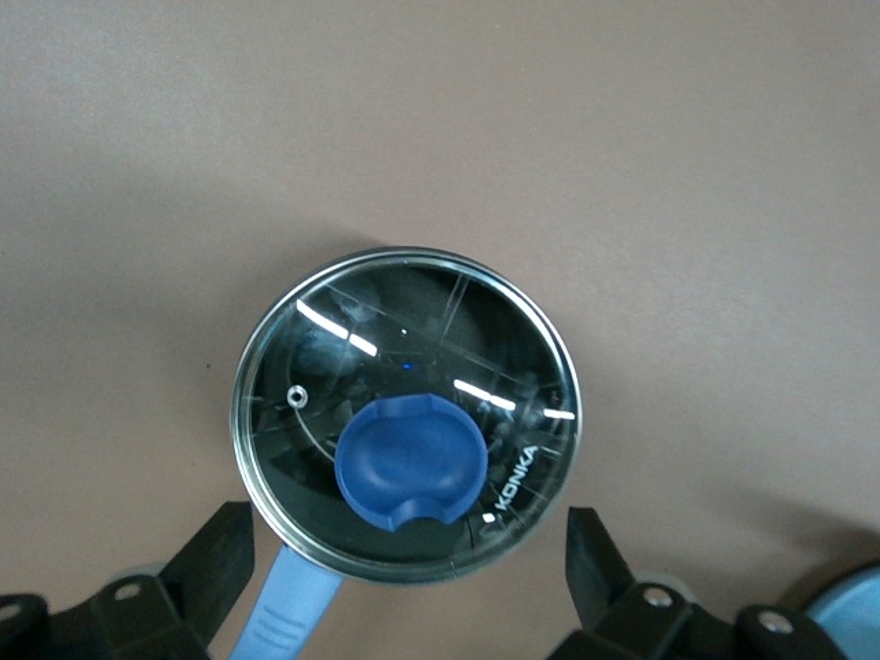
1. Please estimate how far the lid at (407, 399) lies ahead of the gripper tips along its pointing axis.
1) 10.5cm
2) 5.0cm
2
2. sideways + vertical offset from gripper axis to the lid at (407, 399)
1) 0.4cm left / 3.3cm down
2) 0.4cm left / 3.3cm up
2
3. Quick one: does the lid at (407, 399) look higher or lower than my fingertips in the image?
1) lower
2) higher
2
